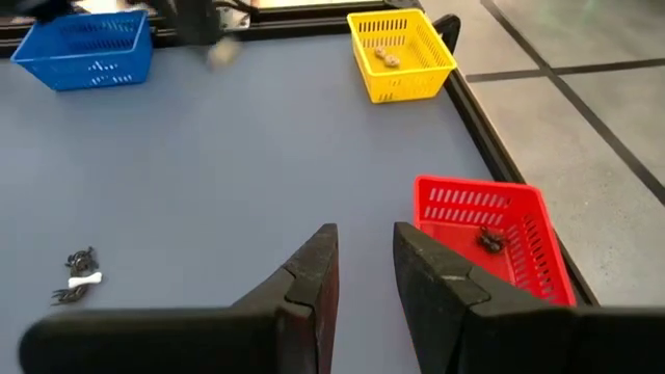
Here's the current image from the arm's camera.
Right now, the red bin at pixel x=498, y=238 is 26.4 cm from the gripper tips.
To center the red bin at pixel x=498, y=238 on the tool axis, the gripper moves 14.9 cm to the right and 10.5 cm down.
